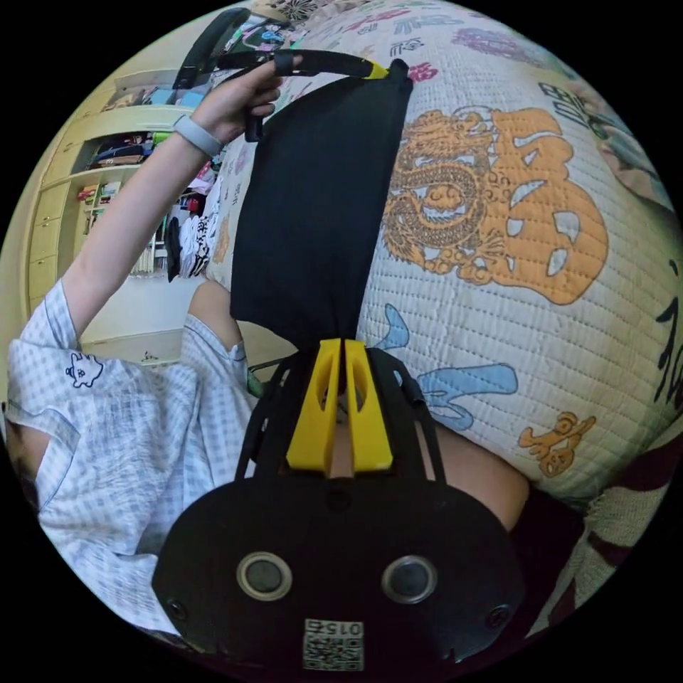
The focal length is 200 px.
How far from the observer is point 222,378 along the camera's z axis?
37.8 cm

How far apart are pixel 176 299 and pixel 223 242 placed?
2.716 meters

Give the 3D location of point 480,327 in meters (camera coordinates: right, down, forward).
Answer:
(0.087, -0.013, 0.108)

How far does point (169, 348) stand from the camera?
1948mm

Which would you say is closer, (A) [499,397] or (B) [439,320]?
(A) [499,397]

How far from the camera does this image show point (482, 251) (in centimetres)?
10.2

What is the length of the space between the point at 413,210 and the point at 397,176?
39 mm

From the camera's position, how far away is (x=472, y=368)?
4.46 inches

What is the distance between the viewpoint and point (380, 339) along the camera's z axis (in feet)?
0.557

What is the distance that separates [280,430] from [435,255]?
0.470 feet

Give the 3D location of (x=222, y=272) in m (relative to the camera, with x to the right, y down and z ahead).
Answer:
(-0.364, -0.226, 0.520)

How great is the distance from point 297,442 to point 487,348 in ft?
0.390

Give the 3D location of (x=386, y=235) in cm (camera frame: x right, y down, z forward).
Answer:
(3.7, -9.3, 15.0)

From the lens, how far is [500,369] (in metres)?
0.100

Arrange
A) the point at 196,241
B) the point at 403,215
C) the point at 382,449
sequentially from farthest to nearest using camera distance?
1. the point at 196,241
2. the point at 403,215
3. the point at 382,449

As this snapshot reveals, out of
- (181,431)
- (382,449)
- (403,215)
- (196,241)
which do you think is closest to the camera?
(382,449)

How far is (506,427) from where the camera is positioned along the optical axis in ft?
0.324

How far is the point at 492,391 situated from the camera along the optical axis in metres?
0.104

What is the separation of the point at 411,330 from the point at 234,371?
42.9cm

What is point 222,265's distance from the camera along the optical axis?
0.509 meters

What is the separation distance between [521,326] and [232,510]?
157mm

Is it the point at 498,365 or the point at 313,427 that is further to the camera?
the point at 498,365
